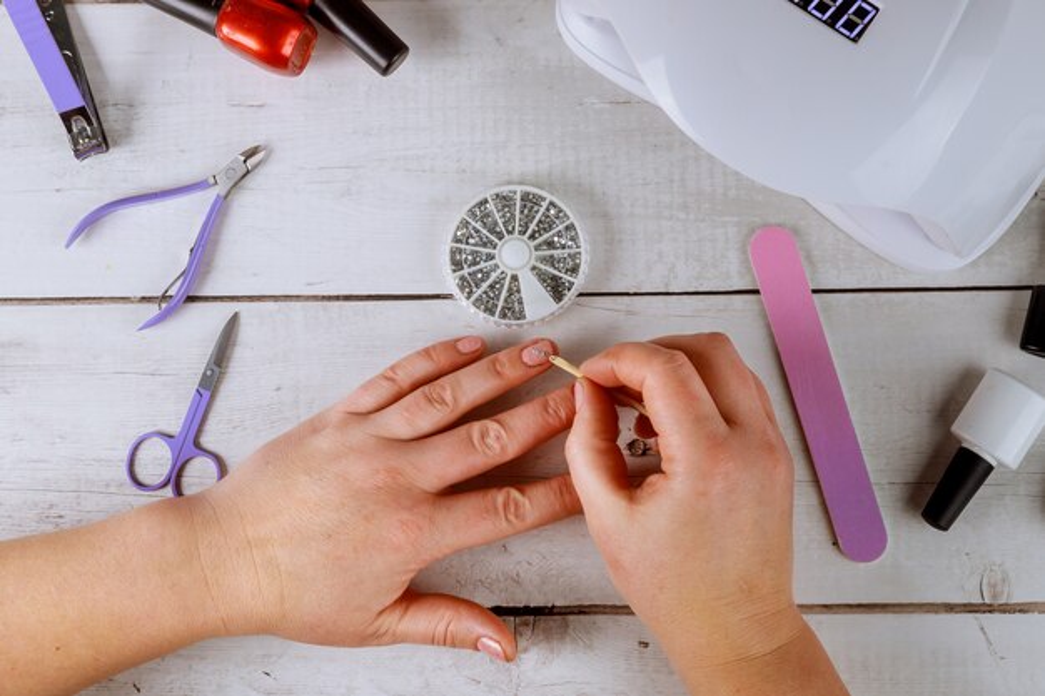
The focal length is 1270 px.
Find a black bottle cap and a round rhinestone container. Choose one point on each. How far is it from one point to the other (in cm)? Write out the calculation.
Black bottle cap: at (957, 488), depth ≈ 57.0 cm
Round rhinestone container: at (516, 256), depth ≈ 58.4 cm
Gap across the image ≈ 22.4 cm
Depth gap = 58.4 - 57.0 = 1.4 cm
Distance = √(gap across the image² + depth gap²) = √(22.4² + 1.4²) = 22.4 cm
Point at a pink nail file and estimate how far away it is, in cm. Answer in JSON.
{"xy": [818, 394], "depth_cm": 58.7}
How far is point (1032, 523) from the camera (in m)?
0.587
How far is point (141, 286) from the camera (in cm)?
59.7
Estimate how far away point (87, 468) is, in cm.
59.5
